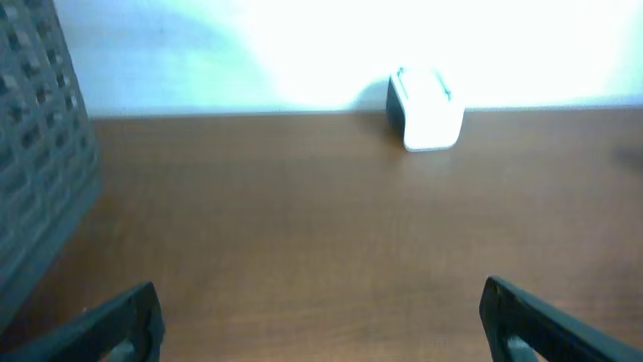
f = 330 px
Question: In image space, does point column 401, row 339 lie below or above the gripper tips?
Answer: Below.

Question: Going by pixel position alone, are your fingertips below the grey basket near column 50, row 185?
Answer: Yes.

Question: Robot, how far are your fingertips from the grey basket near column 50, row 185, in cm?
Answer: Roughly 33.0 centimetres.

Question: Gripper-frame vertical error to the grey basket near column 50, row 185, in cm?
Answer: Down 6.4 centimetres.

